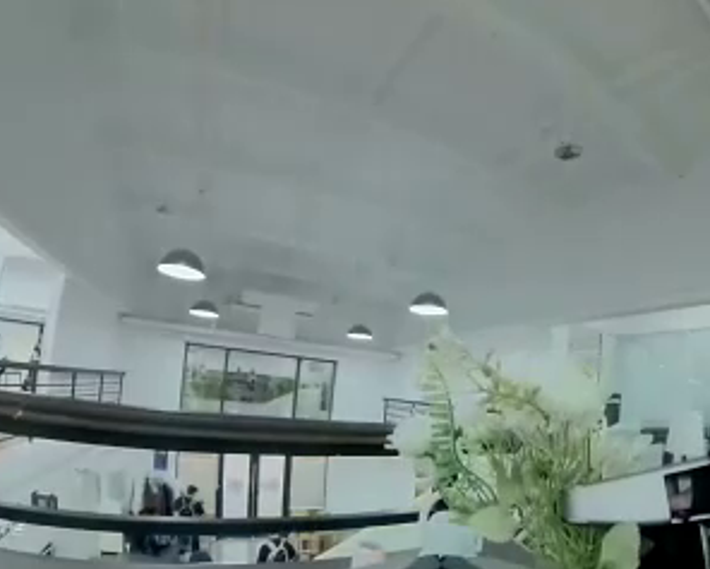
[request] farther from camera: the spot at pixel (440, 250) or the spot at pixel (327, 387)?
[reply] The spot at pixel (327, 387)
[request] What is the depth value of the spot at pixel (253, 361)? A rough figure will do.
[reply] 6.9 m
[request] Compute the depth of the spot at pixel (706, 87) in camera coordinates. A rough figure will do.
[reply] 1.9 m
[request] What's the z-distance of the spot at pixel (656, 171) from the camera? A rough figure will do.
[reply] 2.9 m
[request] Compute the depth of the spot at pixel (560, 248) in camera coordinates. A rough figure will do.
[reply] 4.1 m
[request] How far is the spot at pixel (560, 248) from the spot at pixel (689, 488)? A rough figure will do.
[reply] 4.6 m
